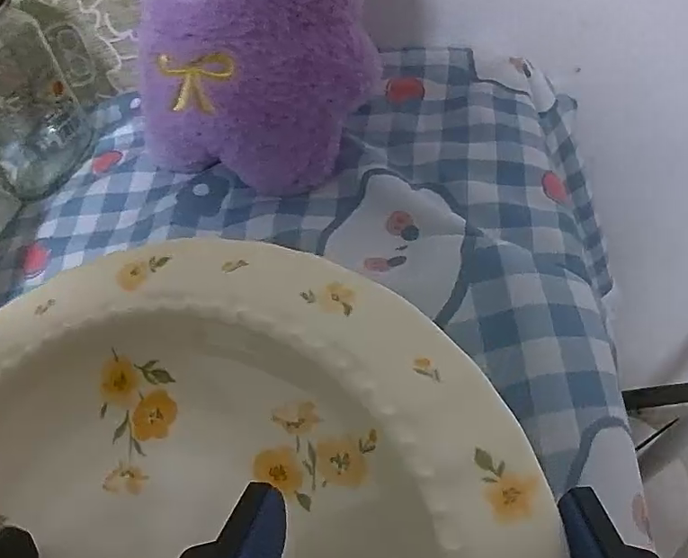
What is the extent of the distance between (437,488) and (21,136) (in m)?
0.315

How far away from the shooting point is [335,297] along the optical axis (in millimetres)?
141

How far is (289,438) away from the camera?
0.450 feet

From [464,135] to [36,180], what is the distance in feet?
0.872

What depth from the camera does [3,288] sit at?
28.8 cm

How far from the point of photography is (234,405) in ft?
0.477

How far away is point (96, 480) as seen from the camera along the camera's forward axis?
0.144 meters

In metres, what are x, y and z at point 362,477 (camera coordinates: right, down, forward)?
(0.004, 0.046, 0.122)

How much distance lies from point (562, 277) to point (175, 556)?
0.591 ft

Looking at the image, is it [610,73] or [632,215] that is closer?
[610,73]

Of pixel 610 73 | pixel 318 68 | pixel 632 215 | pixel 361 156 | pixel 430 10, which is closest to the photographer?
pixel 318 68

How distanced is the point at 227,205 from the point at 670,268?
1.606 feet

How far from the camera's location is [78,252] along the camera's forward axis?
28.9 cm

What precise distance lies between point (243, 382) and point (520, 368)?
0.107 meters

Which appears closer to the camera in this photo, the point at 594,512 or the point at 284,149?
the point at 594,512

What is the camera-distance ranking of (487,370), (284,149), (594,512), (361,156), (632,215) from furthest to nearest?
1. (632,215)
2. (361,156)
3. (284,149)
4. (487,370)
5. (594,512)

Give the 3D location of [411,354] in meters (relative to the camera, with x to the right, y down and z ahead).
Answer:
(0.016, 0.017, 0.127)

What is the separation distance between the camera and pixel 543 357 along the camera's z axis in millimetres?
197

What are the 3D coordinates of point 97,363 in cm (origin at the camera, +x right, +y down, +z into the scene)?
(-7.4, 2.3, 15.3)

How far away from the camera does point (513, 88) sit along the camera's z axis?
310 millimetres

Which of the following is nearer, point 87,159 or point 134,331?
point 134,331

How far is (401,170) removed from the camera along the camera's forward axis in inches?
10.89

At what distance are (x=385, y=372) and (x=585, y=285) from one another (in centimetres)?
13.8
